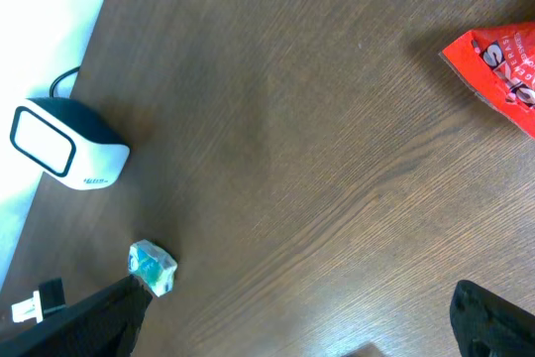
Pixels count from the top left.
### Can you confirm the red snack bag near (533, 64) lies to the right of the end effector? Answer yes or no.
yes

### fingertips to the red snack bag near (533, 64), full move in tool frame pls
right by 154 mm; up by 52 mm; forward by 149 mm

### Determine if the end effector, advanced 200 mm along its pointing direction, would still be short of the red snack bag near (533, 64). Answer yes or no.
no

